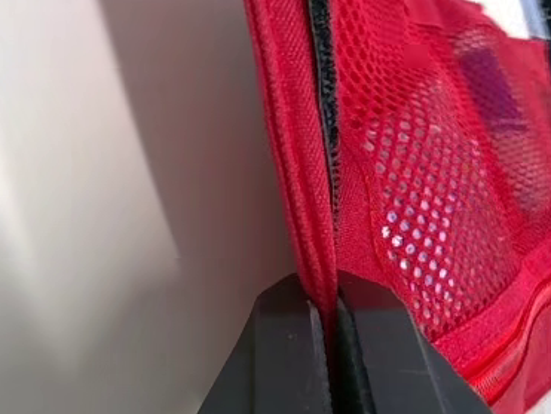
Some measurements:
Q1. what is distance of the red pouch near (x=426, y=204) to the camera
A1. 136 millimeters

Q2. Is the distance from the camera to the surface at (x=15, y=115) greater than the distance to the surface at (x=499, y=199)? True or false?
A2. False

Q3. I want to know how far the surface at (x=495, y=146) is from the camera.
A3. 200 millimeters

